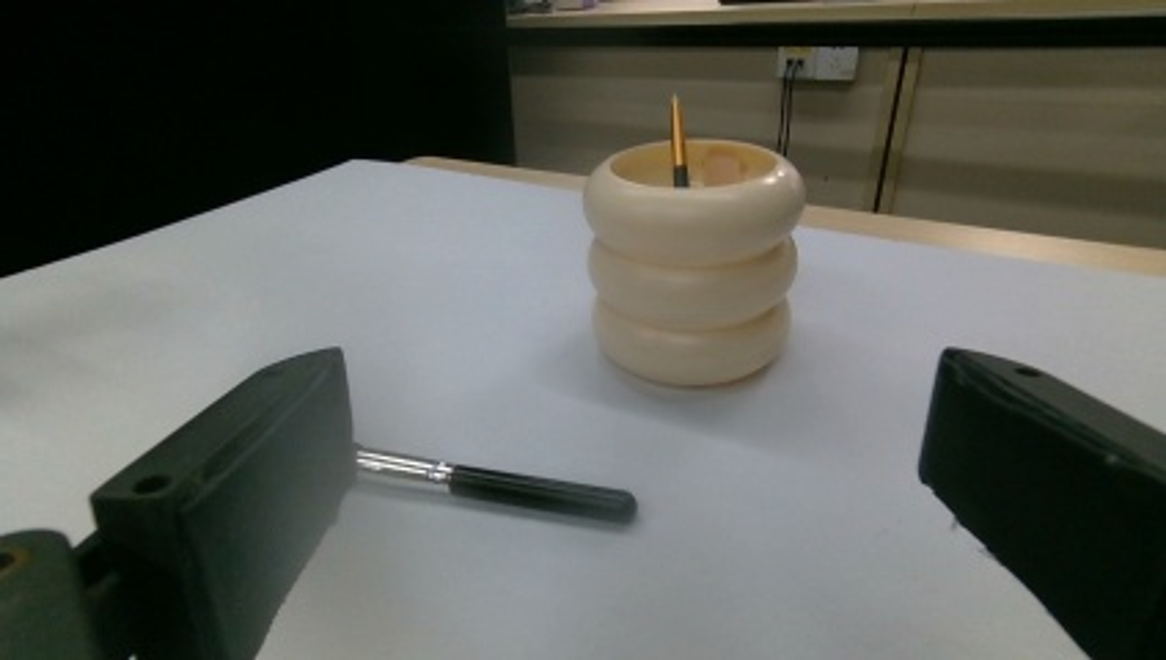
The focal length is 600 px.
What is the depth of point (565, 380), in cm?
30.4
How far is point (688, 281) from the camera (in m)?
0.260
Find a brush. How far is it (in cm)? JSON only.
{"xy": [496, 485], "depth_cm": 23.3}
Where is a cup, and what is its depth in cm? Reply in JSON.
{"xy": [694, 259], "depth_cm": 25.2}
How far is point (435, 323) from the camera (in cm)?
36.5
